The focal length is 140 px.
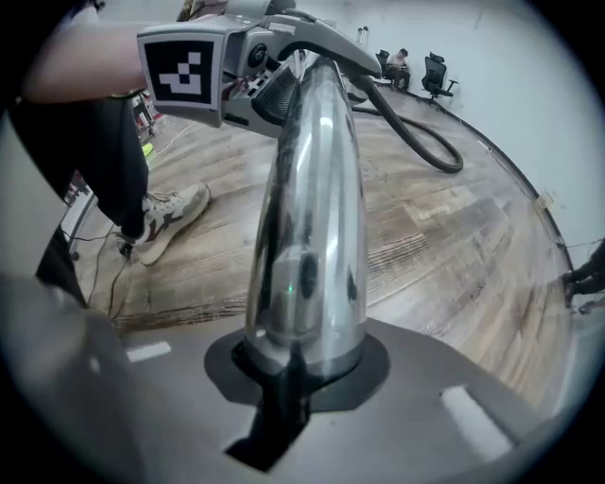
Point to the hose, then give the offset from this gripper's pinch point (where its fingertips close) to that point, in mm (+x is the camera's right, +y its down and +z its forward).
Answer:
(416, 131), offset (745, -741, 546)

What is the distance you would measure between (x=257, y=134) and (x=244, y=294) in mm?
690

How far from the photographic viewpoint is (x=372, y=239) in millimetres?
304

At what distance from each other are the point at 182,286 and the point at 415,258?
21.14 inches

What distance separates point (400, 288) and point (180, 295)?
0.478m

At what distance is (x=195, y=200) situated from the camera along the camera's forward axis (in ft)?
1.069

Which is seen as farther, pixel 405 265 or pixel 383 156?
pixel 383 156

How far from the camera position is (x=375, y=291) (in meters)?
0.252

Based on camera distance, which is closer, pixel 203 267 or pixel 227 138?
pixel 203 267

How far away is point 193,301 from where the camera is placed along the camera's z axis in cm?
25.0

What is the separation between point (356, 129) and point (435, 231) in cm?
60.4

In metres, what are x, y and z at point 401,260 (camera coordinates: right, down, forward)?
(0.218, 0.049, 0.278)

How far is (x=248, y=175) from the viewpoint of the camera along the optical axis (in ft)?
1.391

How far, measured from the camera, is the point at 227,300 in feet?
0.835

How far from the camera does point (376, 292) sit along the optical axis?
0.251 m

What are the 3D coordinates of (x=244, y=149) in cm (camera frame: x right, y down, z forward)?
(-23.8, -36.2, 51.1)

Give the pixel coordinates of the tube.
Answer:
(307, 218)

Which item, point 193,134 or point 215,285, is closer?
point 215,285

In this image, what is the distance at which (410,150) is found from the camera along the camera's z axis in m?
0.509
